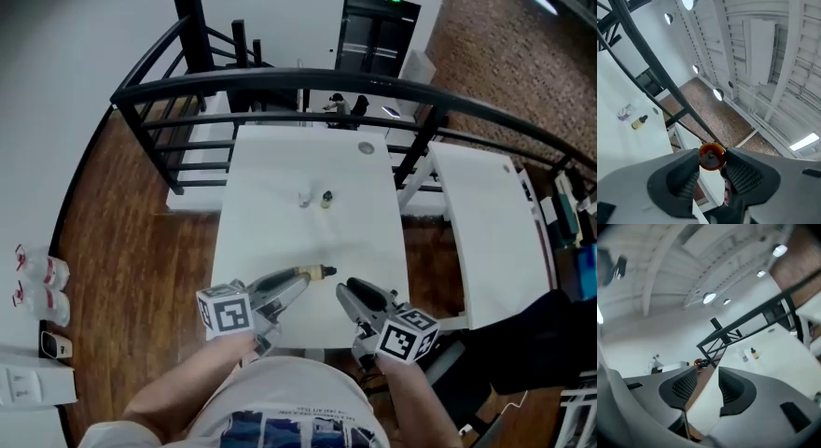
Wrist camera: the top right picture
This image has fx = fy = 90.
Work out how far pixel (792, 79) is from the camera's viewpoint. Approx. 1.49 metres.
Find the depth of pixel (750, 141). Approx. 3.45 metres.
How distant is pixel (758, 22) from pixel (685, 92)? Approx. 5.64 metres.
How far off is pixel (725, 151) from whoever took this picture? Approx. 0.10 metres.
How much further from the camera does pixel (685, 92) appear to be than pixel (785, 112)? Approx. 3.84 metres.
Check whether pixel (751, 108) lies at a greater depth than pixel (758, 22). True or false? True.
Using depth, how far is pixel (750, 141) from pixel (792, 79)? Approx. 2.73 metres.
